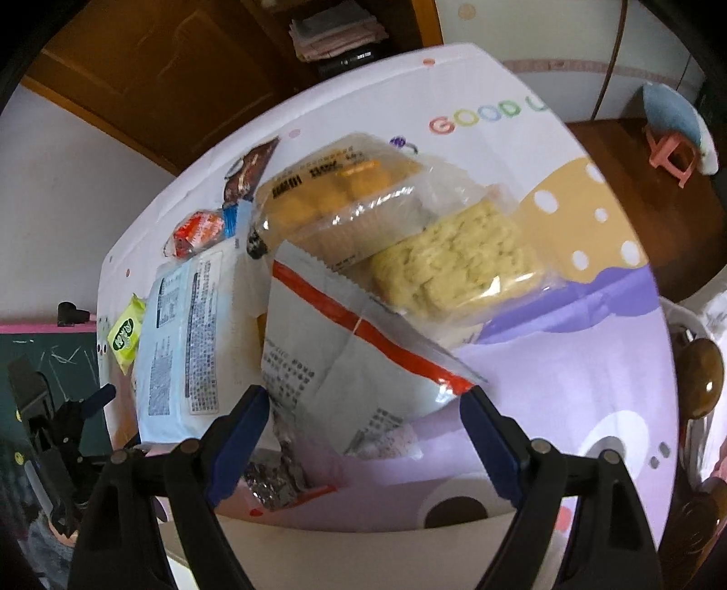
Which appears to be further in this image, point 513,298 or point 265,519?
point 265,519

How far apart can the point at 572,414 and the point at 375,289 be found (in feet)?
0.451

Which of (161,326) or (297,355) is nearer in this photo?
(297,355)

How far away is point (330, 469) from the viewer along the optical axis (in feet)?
0.514

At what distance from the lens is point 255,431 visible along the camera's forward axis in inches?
3.63

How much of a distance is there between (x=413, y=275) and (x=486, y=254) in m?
0.037

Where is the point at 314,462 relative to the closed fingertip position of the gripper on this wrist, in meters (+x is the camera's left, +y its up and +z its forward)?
(0.033, -0.061, 0.031)

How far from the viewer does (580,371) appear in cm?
12.2

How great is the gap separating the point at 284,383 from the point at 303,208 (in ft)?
0.250

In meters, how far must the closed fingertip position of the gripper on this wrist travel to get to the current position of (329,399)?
0.040

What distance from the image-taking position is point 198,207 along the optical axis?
0.784ft

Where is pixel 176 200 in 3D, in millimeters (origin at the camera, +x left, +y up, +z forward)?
(224, 134, 259)

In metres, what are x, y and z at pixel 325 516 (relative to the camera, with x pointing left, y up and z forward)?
(0.026, -0.140, 0.152)

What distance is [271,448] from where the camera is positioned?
129 mm

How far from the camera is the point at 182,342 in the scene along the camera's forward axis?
0.150 m

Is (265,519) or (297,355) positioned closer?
(297,355)

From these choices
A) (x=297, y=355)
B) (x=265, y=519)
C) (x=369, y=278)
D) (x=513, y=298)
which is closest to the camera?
(x=297, y=355)

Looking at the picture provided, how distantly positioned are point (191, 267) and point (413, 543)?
24.1 cm

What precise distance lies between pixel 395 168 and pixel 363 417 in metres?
0.106

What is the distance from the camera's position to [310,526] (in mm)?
153

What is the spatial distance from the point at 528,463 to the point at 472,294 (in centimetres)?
7.8

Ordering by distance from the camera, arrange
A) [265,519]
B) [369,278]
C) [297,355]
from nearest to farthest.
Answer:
[297,355] → [369,278] → [265,519]

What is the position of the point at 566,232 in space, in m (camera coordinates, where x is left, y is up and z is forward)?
(-0.126, 0.050, 0.134)

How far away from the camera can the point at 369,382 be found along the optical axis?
0.295 ft

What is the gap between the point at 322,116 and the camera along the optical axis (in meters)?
0.207

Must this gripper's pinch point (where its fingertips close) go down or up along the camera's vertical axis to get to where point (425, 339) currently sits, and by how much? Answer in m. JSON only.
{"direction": "up", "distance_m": 0.027}

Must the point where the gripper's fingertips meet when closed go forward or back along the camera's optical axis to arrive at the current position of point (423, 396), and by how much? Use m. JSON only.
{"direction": "back", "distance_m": 0.040}
